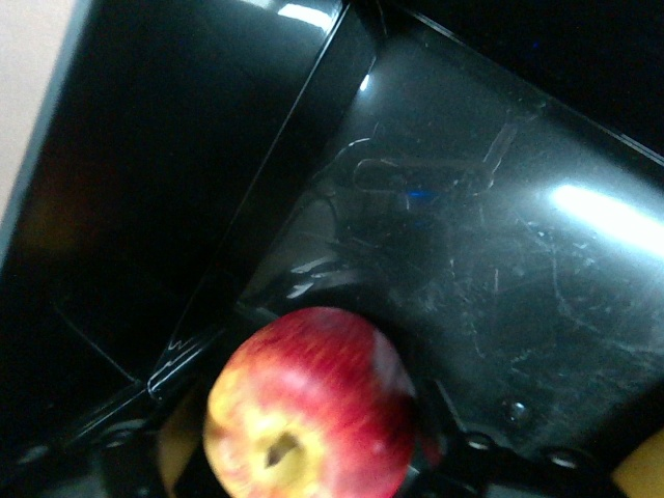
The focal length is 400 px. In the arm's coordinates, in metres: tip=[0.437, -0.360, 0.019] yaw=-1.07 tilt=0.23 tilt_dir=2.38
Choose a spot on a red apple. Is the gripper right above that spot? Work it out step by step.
Red apple: pixel (311, 405)
Going straight down, the gripper lands at: (310, 405)
Gap right in the picture ≈ 0.012 m
Gap up in the picture ≈ 0.023 m
Picture right, in the arm's axes = (cos(yaw), sin(yaw)) = (cos(-1.07), sin(-1.07)) = (0.480, -0.877)
Picture up, in the arm's axes = (-sin(yaw), cos(yaw)) = (0.877, 0.480)
Move = gap right × picture right + gap up × picture up = 0.012 × (0.480, -0.877) + 0.023 × (0.877, 0.480) = (0.026, 0.001) m
New position = tip + move = (0.437, -0.360) + (0.026, 0.001) = (0.463, -0.359) m
Length of the move = √(0.026² + 0.001²) = 0.026 m
Lined up (within 0.02 m)? 0.026 ≥ 0.02, so no
